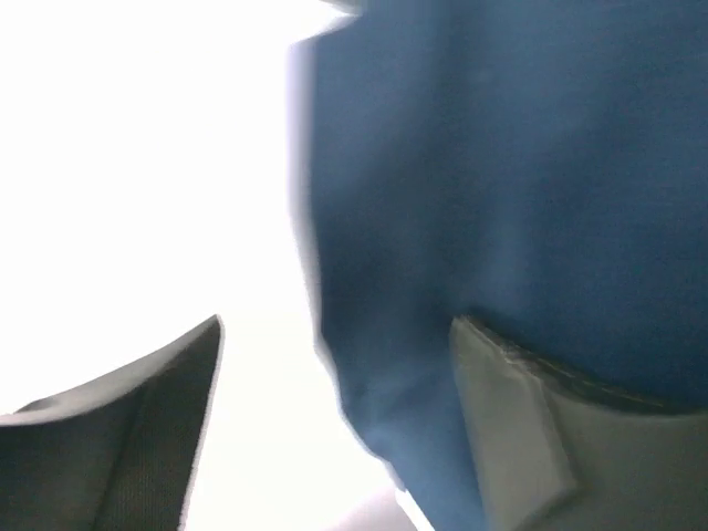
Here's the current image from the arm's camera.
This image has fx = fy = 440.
Compute the depth of the blue cloth at x=499, y=188 in camera coordinates. I need it in cm.
Answer: It's 12.0 centimeters away.
Distance of the spot at x=40, y=345 from the lens, in cm?
Answer: 18.3 centimeters from the camera.
From the camera's point of view, which is nearer: the spot at x=471, y=329 or the spot at x=228, y=487?
Answer: I'd say the spot at x=471, y=329.
